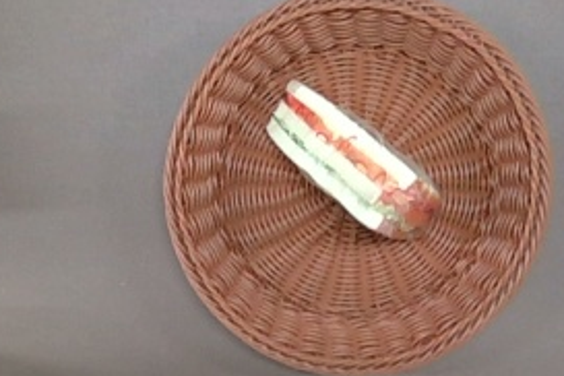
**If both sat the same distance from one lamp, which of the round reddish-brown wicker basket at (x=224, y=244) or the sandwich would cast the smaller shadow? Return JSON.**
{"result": "the sandwich"}

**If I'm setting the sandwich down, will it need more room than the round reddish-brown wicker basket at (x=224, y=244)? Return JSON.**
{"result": "no"}

